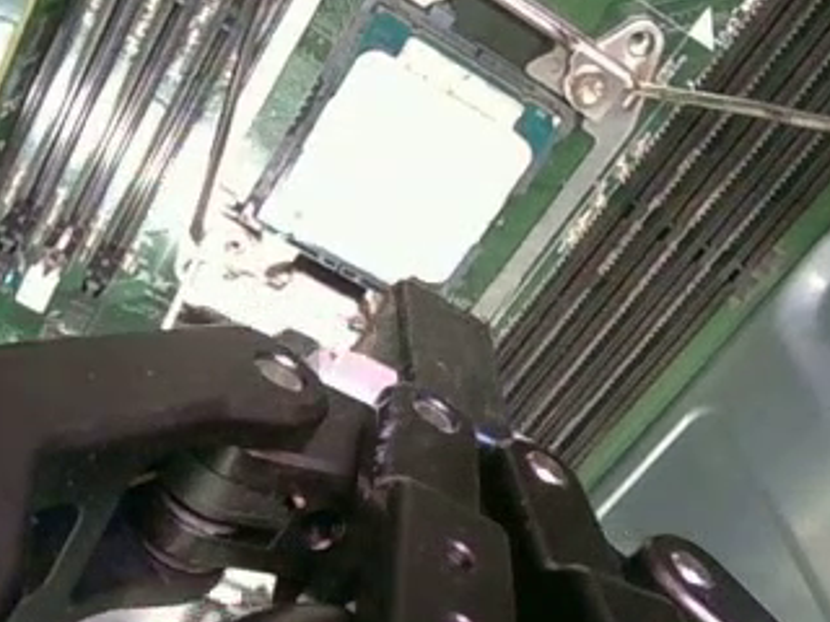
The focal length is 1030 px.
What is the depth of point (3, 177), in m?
0.226
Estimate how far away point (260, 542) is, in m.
0.115
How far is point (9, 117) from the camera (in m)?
0.210
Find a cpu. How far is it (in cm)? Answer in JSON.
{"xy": [398, 169], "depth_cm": 22.0}
